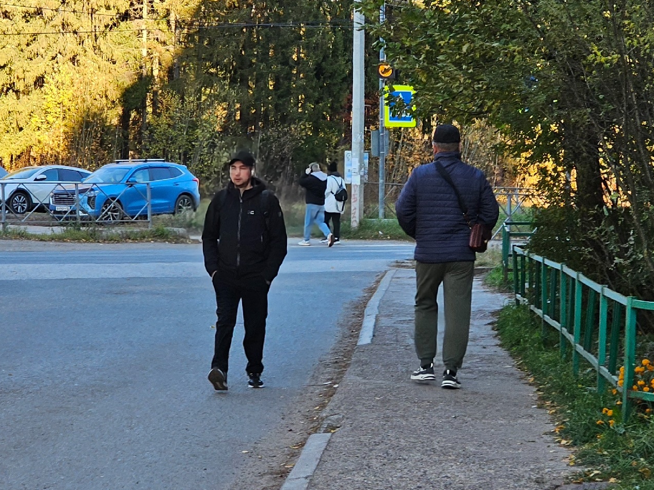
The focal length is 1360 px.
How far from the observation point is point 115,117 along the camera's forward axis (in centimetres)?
5108

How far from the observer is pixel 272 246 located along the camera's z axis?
10474 millimetres

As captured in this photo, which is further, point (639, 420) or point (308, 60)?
point (308, 60)

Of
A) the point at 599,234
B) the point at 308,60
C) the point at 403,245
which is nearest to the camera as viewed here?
the point at 599,234

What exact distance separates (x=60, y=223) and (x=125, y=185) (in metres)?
2.84

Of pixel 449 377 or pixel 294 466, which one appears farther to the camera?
pixel 449 377

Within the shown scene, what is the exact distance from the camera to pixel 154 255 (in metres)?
25.2

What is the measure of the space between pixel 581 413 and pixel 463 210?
2287 millimetres

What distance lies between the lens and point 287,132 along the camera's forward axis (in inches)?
1995

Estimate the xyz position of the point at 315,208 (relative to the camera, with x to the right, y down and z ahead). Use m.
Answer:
(-0.25, -0.80, 29.57)

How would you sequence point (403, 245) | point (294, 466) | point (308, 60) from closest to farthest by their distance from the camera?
point (294, 466), point (403, 245), point (308, 60)

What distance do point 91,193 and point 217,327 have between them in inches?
980

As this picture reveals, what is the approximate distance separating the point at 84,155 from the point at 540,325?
40017mm

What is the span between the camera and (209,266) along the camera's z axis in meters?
10.6

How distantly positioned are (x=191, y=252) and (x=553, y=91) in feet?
57.8

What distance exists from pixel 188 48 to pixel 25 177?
14.7 m

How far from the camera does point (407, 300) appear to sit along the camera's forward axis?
16.8 metres

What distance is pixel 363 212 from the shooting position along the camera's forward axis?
38.9m

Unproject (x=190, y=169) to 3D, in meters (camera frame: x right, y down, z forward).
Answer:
(-4.54, -2.51, 45.76)

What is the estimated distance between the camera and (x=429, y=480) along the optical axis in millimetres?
7037

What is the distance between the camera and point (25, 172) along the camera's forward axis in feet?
131

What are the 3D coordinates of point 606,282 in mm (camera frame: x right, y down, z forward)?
(2360, 317, 11449)

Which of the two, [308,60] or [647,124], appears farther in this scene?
[308,60]
